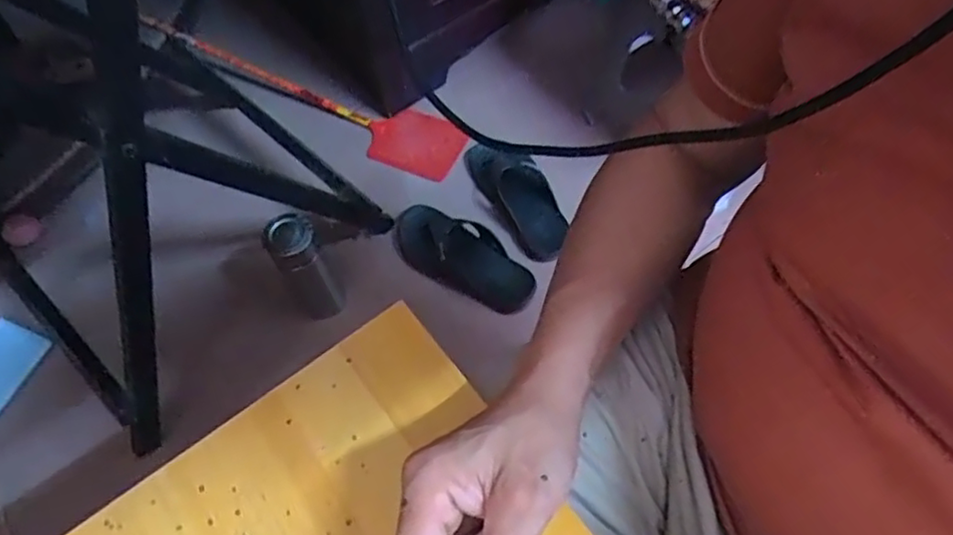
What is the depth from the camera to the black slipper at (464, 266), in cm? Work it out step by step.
Edge pixels: (395, 221), (535, 291)
Actual size parallel to the image plane ≈ 24.3 cm
Size in pixels = √((535 − 395)² + (291 − 221)²) = 157 px
Focal length ≈ 640 px
Depth = focal length × actual size ÷ size in pixels = 640 × 24.3 ÷ 157 = 99.1 cm
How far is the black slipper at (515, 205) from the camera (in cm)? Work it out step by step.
Edge pixels: (473, 145), (555, 258)
Actual size parallel to the image plane ≈ 22.4 cm
Size in pixels = √((555 − 473)² + (258 − 145)²) = 140 px
Depth = focal length × actual size ÷ size in pixels = 640 × 22.4 ÷ 140 = 102.4 cm
